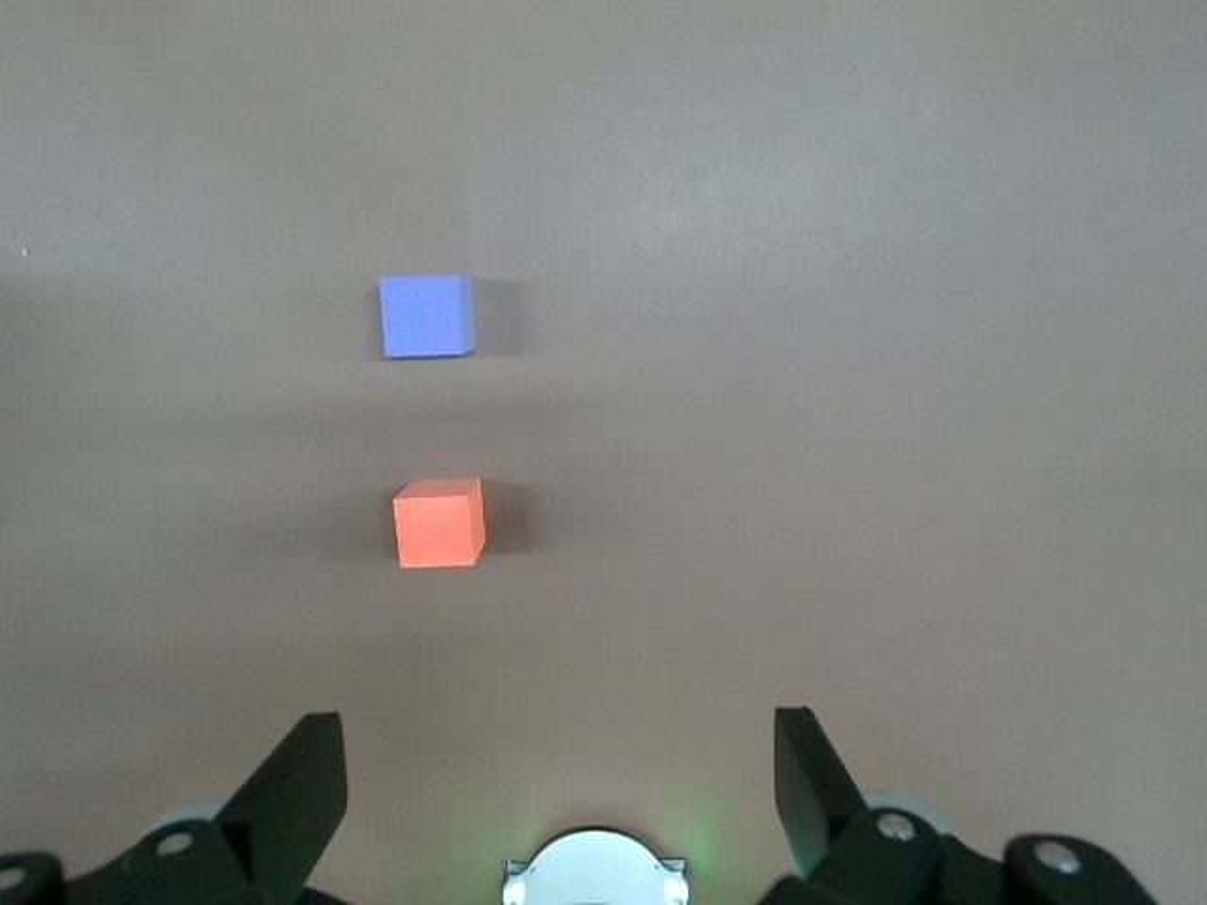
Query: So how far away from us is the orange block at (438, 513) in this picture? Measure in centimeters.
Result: 59.0
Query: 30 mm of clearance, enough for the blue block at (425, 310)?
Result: no
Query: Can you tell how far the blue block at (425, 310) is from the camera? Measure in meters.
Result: 0.551
